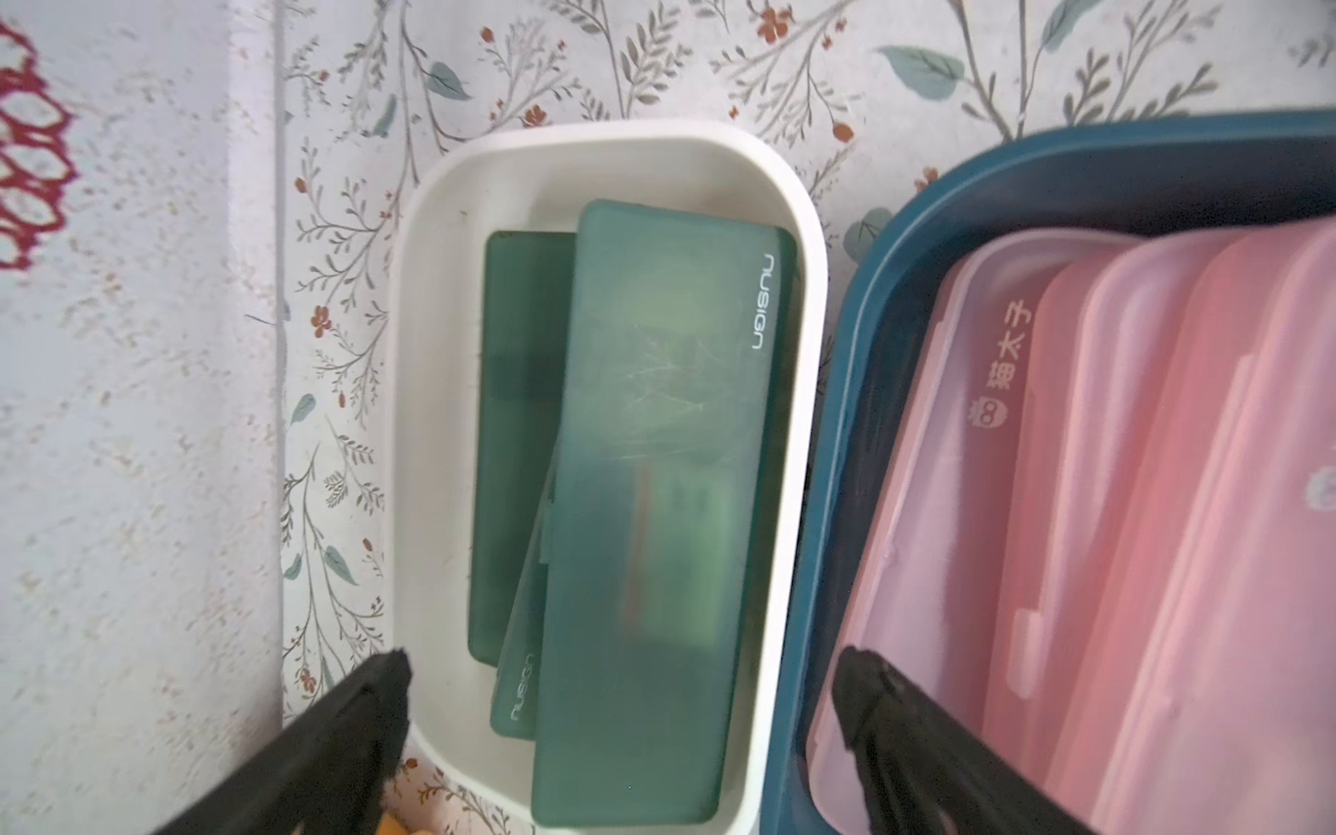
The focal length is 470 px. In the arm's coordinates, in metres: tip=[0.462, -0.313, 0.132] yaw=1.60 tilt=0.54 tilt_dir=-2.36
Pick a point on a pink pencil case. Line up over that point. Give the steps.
Pink pencil case: at (1110, 723)
Where the gripper would land: (700, 574)
Gap right in the picture: about 0.106 m
Gap up in the picture: about -0.027 m
Picture right, in the arm's axes = (cos(yaw), sin(yaw)) = (cos(1.60), sin(1.60)) = (-0.029, 1.000)
Picture up, in the arm's axes = (-sin(yaw), cos(yaw)) = (-1.000, -0.029)
Move = gap right * picture right + gap up * picture up = 0.106 * (-0.029, 1.000) + (-0.027) * (-1.000, -0.029) = (0.024, 0.107) m
Target = tip + move = (0.462, -0.313) + (0.024, 0.107) = (0.486, -0.206) m
Distance to move = sqrt(0.024^2 + 0.107^2) = 0.110 m
Lined up before the move (within 0.02 m)? 0.110 >= 0.02, so no
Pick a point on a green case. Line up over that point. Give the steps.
Green case: at (531, 259)
Where the gripper would land: (700, 574)
Gap right in the picture: about -0.076 m
Gap up in the picture: about 0.100 m
Picture right, in the arm's axes = (cos(yaw), sin(yaw)) = (cos(1.60), sin(1.60)) = (-0.029, 1.000)
Picture up, in the arm's axes = (-sin(yaw), cos(yaw)) = (-1.000, -0.029)
Move = gap right * picture right + gap up * picture up = -0.076 * (-0.029, 1.000) + 0.100 * (-1.000, -0.029) = (-0.098, -0.079) m
Target = tip + move = (0.462, -0.313) + (-0.098, -0.079) = (0.364, -0.392) m
Distance to move = sqrt((-0.098)^2 + (-0.079)^2) = 0.126 m
Lined up before the move (within 0.02 m)? 0.126 >= 0.02, so no
